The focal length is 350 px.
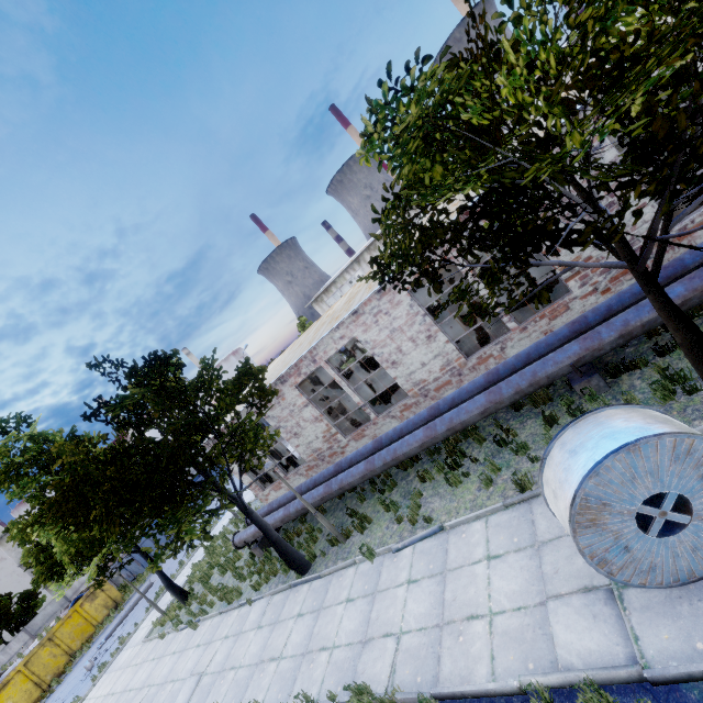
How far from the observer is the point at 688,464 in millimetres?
3941

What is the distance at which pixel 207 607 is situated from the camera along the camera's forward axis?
14.6 meters

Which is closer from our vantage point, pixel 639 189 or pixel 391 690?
pixel 639 189

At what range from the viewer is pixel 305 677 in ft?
25.1

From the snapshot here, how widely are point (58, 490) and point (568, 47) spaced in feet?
41.4

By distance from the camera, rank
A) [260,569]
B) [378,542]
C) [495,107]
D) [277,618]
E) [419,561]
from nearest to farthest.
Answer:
[495,107]
[419,561]
[378,542]
[277,618]
[260,569]

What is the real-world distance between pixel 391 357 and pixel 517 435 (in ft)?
17.0

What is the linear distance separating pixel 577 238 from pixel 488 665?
619cm

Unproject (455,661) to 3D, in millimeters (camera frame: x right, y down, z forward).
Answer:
(1660, 4962, 5621)

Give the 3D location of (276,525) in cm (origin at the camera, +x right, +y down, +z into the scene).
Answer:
(-288, 667, 1346)

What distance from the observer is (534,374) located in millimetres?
8203

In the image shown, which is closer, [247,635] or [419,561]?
[419,561]

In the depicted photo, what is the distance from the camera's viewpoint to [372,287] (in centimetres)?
1266

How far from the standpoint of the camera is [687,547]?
4191 millimetres

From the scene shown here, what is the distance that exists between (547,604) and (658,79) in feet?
21.5

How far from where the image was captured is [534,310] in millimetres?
12719

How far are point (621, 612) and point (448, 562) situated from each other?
3.25 m

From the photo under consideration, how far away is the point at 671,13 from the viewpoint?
304cm

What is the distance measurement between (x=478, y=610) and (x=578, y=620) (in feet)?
5.56

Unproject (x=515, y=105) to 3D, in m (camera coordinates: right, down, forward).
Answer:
(1.70, -2.54, 3.63)

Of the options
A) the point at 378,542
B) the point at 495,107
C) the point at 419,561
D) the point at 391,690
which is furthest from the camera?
the point at 378,542

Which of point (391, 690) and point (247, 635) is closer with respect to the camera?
point (391, 690)

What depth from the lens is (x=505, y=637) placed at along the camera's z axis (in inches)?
211
